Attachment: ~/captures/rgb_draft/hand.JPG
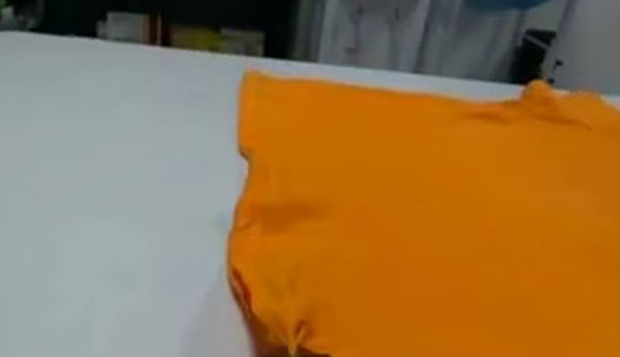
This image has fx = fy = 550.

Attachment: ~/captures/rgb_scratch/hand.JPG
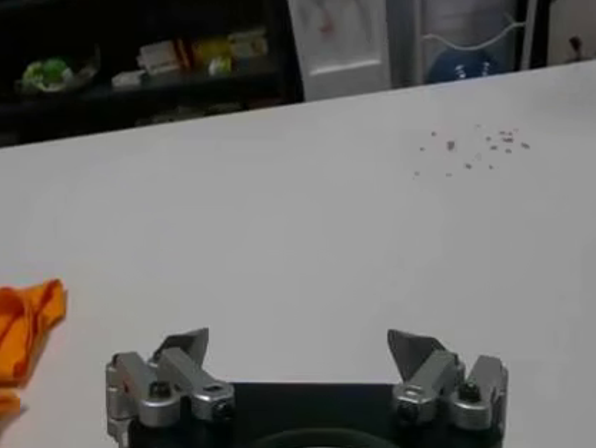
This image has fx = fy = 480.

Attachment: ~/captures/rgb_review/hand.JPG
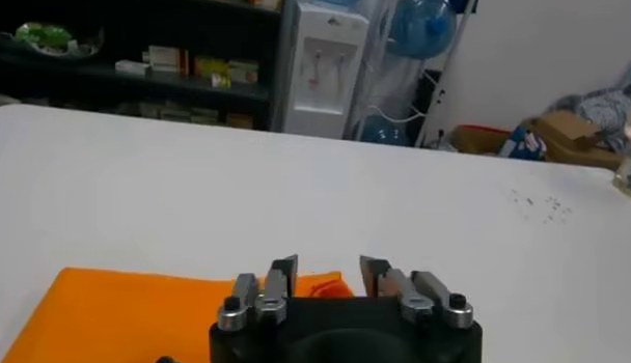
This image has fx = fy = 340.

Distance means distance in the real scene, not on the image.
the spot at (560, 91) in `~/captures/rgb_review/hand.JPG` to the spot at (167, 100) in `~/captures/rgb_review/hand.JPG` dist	229.8 cm
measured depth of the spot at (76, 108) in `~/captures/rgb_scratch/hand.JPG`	211.6 cm
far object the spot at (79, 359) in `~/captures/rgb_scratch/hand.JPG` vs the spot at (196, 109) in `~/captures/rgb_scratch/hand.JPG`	The spot at (196, 109) in `~/captures/rgb_scratch/hand.JPG`
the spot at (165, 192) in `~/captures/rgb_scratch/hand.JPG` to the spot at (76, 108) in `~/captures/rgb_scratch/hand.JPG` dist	185.9 cm
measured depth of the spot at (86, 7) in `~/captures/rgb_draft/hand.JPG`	184.5 cm
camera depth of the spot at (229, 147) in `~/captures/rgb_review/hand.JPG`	54.3 cm
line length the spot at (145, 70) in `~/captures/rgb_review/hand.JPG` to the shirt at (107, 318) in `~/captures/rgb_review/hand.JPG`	156.3 cm
